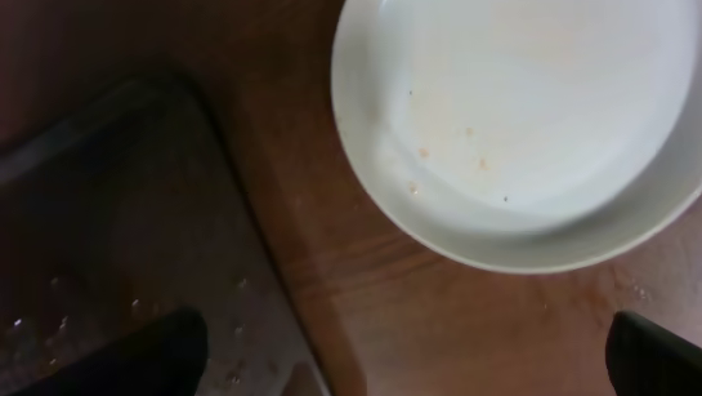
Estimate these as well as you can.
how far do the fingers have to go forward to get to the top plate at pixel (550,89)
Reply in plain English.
The top plate at pixel (550,89): 0.145 m.
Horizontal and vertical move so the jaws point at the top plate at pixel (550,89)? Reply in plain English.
Shift 0.075 m to the right and 0.022 m up.
